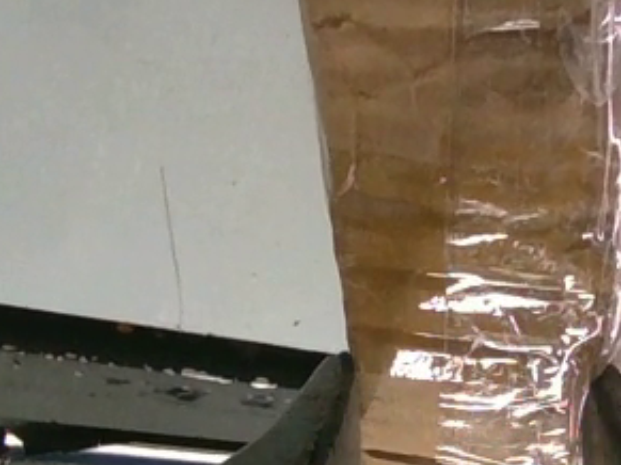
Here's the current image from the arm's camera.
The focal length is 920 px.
1. Taking depth into account, what's the distance between the surface at 210,229 and the surface at 272,71, in mm?
66
2. Camera-to-surface at 570,79 range, in mm?
109
3. How far does the camera sit from the surface at 176,77, in mm?
294
